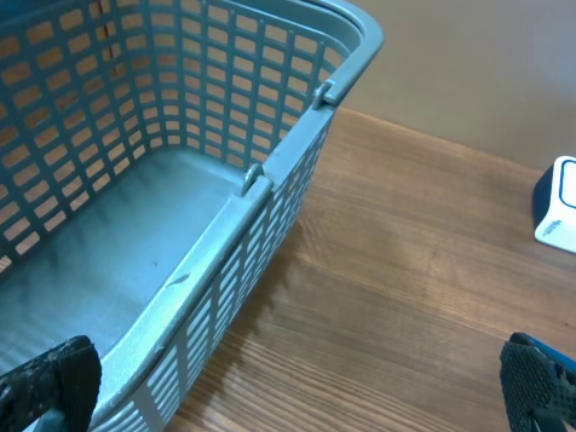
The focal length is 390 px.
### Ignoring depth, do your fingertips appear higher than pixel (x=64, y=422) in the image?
Yes.

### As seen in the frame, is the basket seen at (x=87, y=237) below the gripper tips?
No.

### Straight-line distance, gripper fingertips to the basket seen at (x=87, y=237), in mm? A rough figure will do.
449 mm from the fingertips.

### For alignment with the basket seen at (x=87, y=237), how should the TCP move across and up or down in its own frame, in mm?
Shift 256 mm to the left and 153 mm down.

